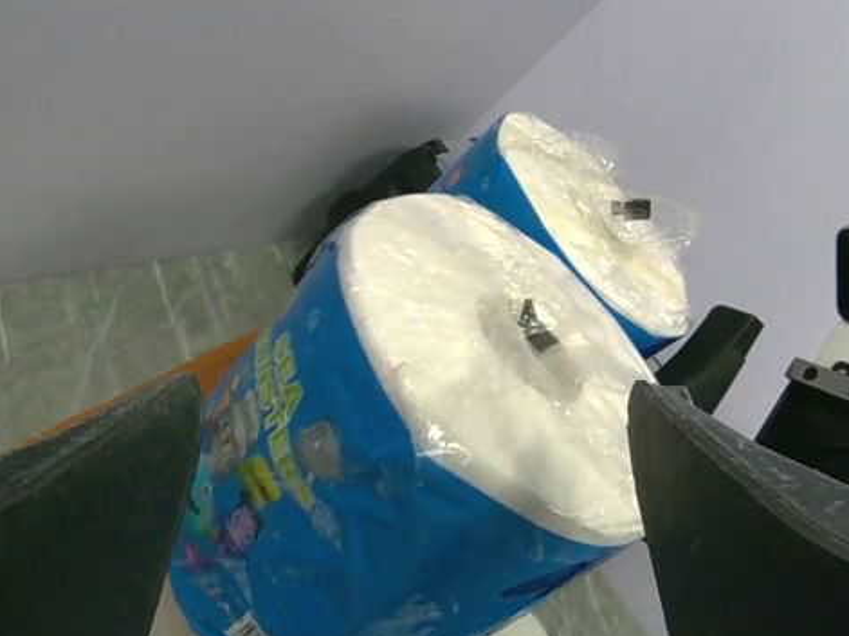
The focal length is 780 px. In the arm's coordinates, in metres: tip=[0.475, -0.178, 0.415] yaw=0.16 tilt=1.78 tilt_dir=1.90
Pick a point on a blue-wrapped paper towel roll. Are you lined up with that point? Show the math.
Blue-wrapped paper towel roll: at (410, 489)
Going straight down, the gripper lands: below the picture
Offset right in the picture: about 0.015 m
Offset up in the picture: about -0.002 m
Picture right, in the arm's axes = (cos(yaw), sin(yaw)) = (cos(0.16), sin(0.16)) = (0.987, 0.159)
Picture up, in the arm's axes = (-sin(yaw), cos(yaw)) = (-0.159, 0.987)
Move = offset right * picture right + offset up * picture up = 0.015 * (0.987, 0.159) + (-0.002) * (-0.159, 0.987) = (0.015, 0.000) m
New position = tip + move = (0.475, -0.178) + (0.015, 0.000) = (0.490, -0.178) m
Distance to move = sqrt(0.015^2 + 0.000^2) = 0.015 m
Lined up (within 0.02 m)? 0.015 < 0.02, so yes
